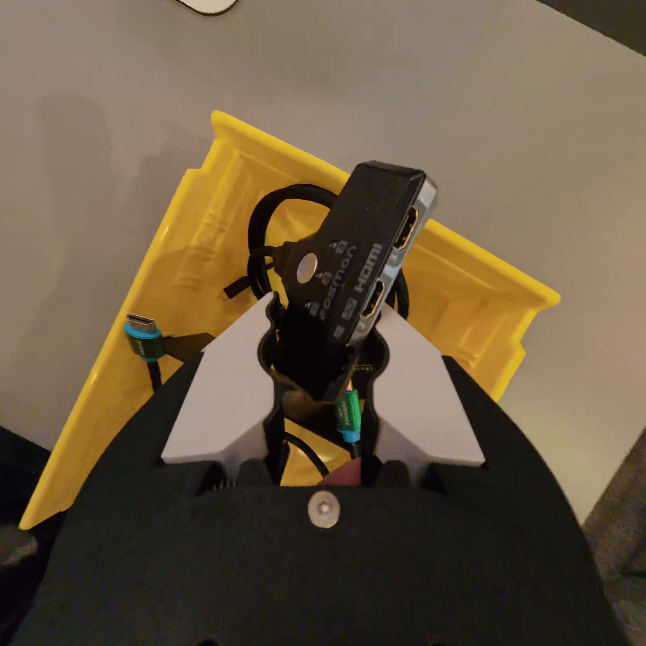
does the camera sit more than 40mm from the spot at (373, 465)
yes
does the camera sit more than 98mm from the spot at (359, 0)
yes
does the camera sit more than 310mm from the spot at (266, 170)
no
does the camera sit more than 150mm from the spot at (379, 24)
yes
does the camera sit more than 100mm from the spot at (491, 433)
no
does the camera sit more than 510mm from the spot at (279, 217)
no
